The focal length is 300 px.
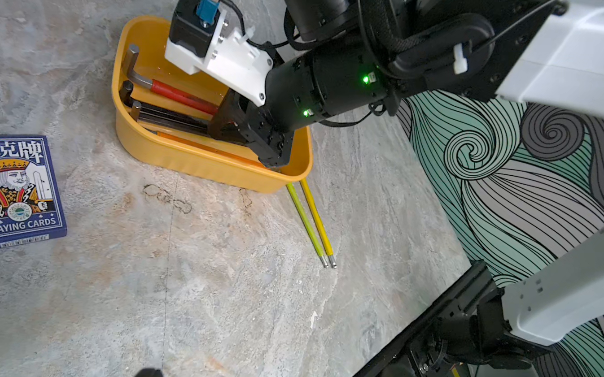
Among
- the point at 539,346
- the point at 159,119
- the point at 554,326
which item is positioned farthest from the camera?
the point at 539,346

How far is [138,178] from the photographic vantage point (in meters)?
0.32

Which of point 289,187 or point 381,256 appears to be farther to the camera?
point 381,256

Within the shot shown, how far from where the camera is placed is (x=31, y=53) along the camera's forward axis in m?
0.30

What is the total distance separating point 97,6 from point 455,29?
0.41m

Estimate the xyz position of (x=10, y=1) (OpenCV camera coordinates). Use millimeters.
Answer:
(-316, -190, 308)

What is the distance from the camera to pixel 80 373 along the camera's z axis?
220 millimetres

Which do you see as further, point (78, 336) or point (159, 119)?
point (159, 119)

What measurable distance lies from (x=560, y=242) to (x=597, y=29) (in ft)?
1.96

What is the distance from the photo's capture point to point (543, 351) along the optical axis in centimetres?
40.7

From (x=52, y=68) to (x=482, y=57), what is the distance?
15.75 inches

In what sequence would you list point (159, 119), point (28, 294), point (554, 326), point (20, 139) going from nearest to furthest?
1. point (28, 294)
2. point (20, 139)
3. point (159, 119)
4. point (554, 326)

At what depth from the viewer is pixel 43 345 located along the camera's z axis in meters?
0.21

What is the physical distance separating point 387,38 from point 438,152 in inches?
24.17

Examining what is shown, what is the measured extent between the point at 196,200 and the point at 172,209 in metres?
0.03

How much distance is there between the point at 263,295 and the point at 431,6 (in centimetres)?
30.1

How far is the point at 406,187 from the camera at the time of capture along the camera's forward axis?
66.7cm

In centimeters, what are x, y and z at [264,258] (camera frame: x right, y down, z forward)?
(-4.9, 8.4, 37.3)

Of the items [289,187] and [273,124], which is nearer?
[273,124]

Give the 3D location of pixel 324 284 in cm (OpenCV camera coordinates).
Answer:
(2.9, 12.7, 41.6)

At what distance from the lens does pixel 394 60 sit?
23.5cm

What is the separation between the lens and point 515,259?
0.71 metres

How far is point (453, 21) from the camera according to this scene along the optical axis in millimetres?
216
